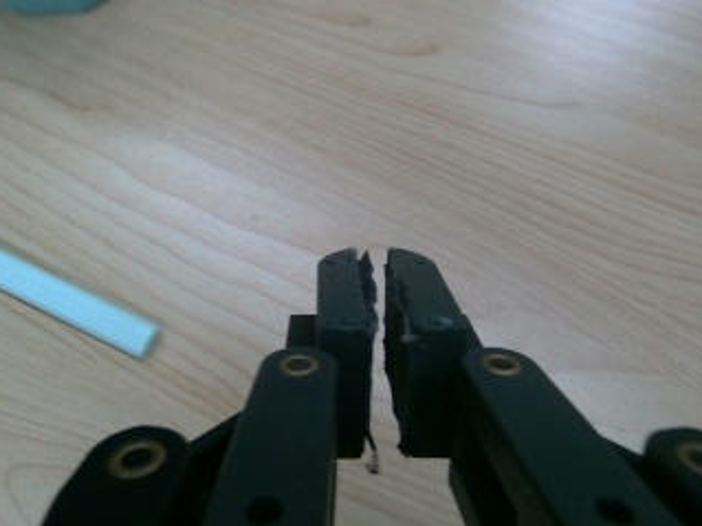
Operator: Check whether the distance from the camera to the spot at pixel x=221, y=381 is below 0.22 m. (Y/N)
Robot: Y.
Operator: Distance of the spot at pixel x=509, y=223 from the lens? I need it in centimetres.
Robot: Around 18.9 cm.
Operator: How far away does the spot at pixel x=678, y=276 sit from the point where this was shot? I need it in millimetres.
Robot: Around 186 mm.
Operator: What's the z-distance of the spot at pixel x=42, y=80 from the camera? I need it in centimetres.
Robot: Around 19.8 cm.
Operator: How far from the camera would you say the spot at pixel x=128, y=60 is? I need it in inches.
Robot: Around 8.0 in.
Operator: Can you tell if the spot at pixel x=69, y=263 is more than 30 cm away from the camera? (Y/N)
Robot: N.
